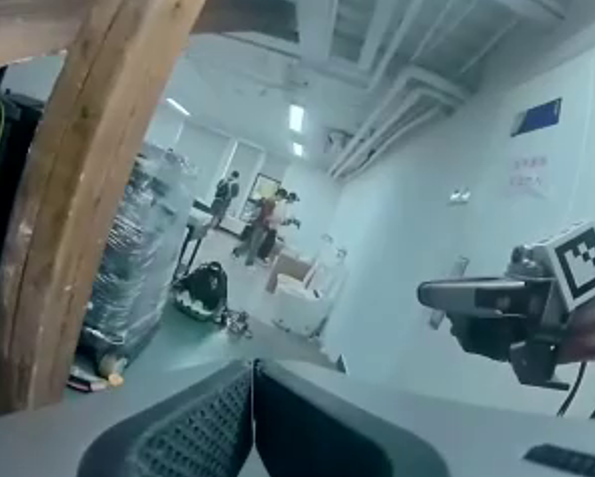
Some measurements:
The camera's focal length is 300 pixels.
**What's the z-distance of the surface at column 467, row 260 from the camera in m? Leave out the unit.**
1.39

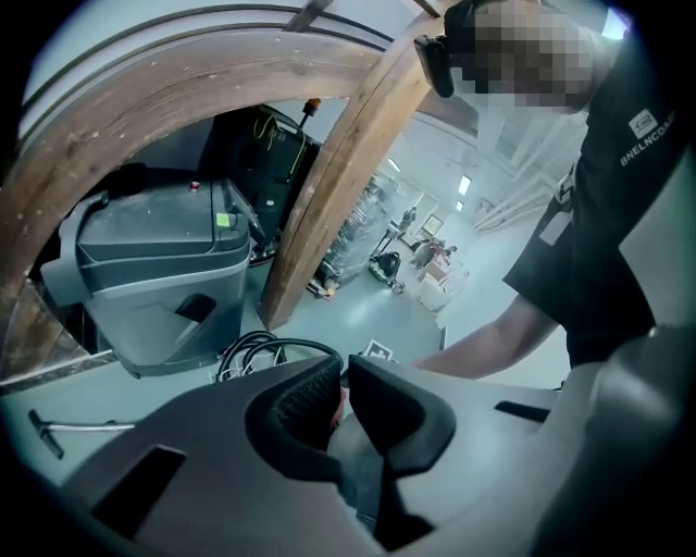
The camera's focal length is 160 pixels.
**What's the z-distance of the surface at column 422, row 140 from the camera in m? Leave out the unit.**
2.88

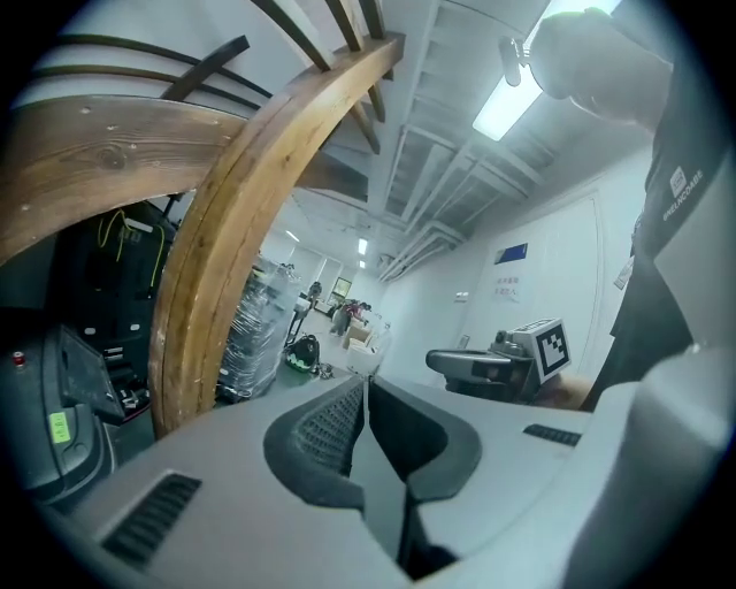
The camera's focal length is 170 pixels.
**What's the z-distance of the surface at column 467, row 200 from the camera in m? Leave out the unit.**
1.67

